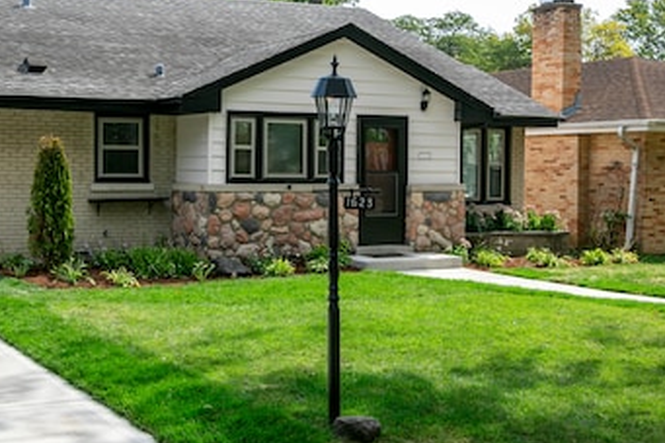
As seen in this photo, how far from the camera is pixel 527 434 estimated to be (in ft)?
21.4

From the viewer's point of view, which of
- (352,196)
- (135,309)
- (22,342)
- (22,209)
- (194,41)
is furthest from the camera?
(194,41)

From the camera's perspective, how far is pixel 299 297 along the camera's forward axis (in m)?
12.0

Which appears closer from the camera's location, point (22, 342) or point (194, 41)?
point (22, 342)

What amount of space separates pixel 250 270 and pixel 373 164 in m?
3.11

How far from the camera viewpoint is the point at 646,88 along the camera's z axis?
68.2 ft

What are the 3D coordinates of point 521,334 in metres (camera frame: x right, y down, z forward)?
(1.82, 1.09, 9.91)

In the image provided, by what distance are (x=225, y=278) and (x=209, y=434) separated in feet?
26.2

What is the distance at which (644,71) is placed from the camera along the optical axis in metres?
21.8

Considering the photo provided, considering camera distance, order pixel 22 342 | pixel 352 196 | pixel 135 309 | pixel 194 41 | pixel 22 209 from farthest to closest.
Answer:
pixel 194 41, pixel 22 209, pixel 135 309, pixel 22 342, pixel 352 196

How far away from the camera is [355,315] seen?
10.7 metres

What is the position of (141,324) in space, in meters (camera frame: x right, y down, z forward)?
(-1.92, 1.04, 9.80)

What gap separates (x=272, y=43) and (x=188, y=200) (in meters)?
3.54

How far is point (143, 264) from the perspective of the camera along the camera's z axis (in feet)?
45.3

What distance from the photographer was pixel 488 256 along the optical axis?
16.7 metres

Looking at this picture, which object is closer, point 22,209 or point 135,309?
point 135,309

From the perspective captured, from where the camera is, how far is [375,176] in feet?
53.6

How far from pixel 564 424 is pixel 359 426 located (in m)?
1.50

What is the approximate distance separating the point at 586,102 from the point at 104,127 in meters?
10.5

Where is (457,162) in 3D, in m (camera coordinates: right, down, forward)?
(2.11, -1.01, 17.17)

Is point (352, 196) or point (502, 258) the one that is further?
point (502, 258)

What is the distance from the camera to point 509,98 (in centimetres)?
1931

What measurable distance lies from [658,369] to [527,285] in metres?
5.53
